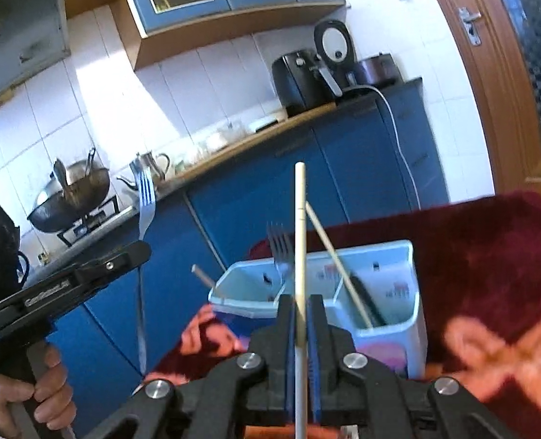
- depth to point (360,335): 20.4 cm
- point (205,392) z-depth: 6.5 cm
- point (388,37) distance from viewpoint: 123.5 cm
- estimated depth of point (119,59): 104.3 cm
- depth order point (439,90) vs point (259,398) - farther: point (439,90)
